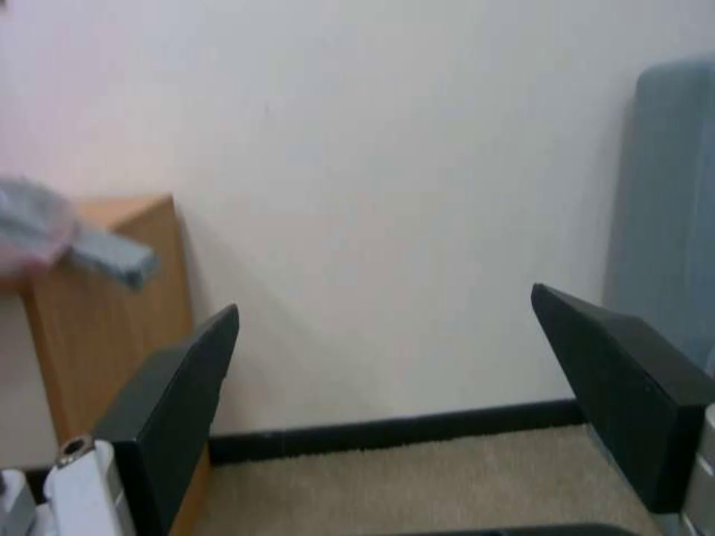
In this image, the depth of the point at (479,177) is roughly 0.672 metres.
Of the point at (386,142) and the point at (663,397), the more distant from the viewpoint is the point at (386,142).
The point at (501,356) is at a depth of 0.765 metres.
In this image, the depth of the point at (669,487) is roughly 0.077 metres.
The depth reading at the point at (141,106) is 0.603 metres.
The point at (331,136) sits 0.637 metres from the camera.
